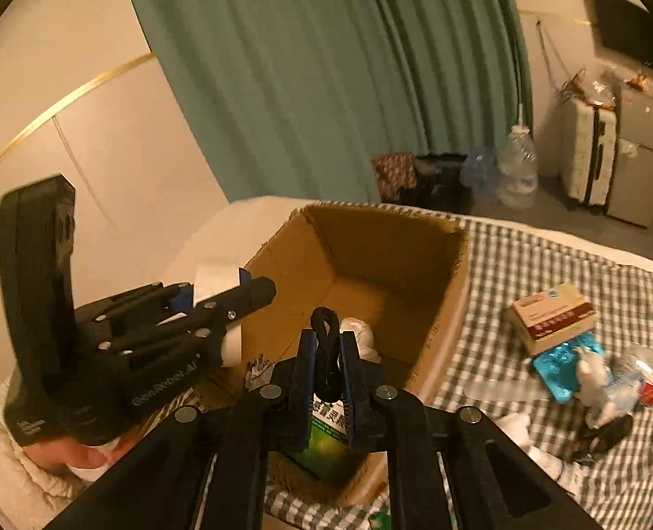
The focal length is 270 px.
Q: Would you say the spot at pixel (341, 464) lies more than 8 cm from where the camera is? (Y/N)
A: Y
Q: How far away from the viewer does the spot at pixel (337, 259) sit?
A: 40.3 cm
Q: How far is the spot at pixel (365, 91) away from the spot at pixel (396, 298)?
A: 138.5 cm
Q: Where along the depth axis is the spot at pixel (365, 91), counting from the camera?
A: 131.0 cm
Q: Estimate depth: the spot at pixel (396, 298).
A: 37.7 cm
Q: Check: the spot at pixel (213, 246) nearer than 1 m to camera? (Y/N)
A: Y
